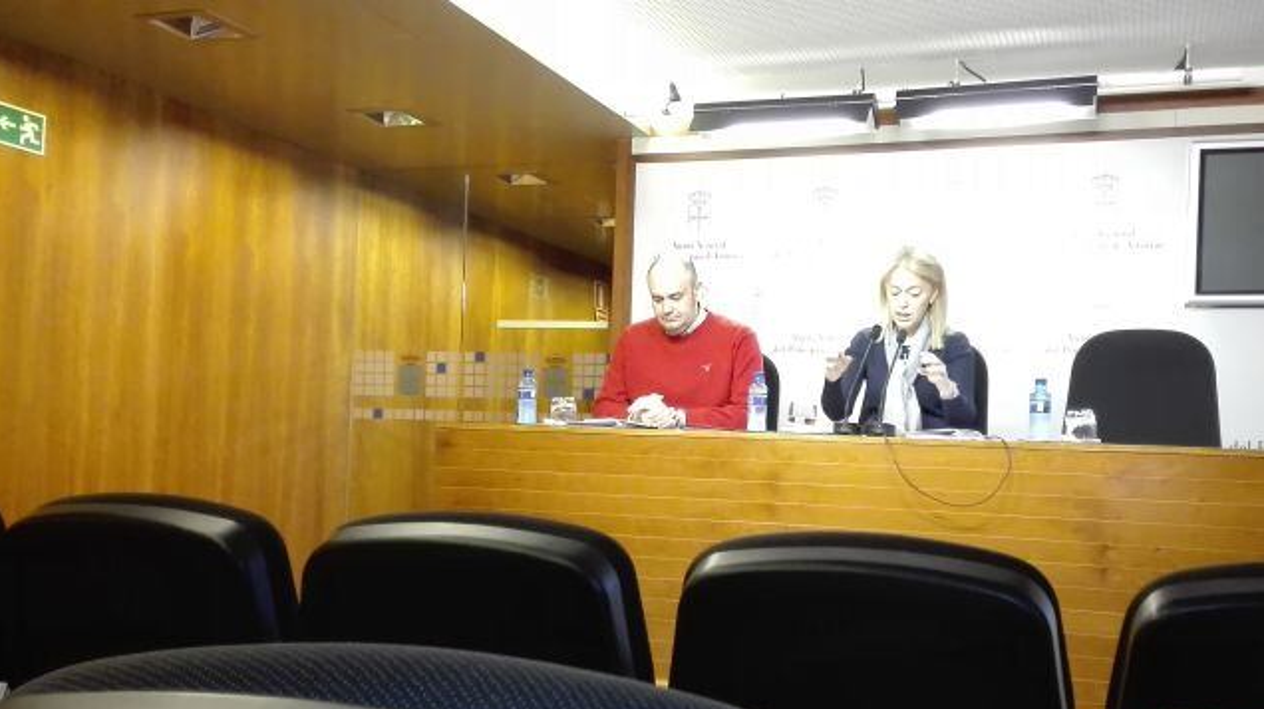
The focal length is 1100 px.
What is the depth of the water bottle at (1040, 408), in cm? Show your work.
Edge pixels: (1042, 377), (1041, 440)
True size across the view ≈ 19.2 cm
Size in pixels = √((1042 - 1041)² + (440 - 377)²) = 63 px
Depth = focal length × true size / size in pixels = 1100 × 19.2 / 63 = 335.2 cm
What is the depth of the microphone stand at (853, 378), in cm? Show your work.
Edge pixels: (868, 326), (856, 429)
True size across the view ≈ 33.7 cm
Size in pixels = √((868 - 856)² + (429 - 326)²) = 104 px
Depth = focal length × true size / size in pixels = 1100 × 33.7 / 104 = 356.4 cm
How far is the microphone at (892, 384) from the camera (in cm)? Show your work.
Edge pixels: (896, 334), (894, 430)
True size across the view ≈ 31.8 cm
Size in pixels = √((896 - 894)² + (430 - 334)²) = 96 px
Depth = focal length × true size / size in pixels = 1100 × 31.8 / 96 = 364.4 cm
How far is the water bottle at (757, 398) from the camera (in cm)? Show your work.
Edge pixels: (759, 371), (757, 432)
True size across the view ≈ 20.4 cm
Size in pixels = √((759 - 757)² + (432 - 371)²) = 61 px
Depth = focal length × true size / size in pixels = 1100 × 20.4 / 61 = 367.9 cm
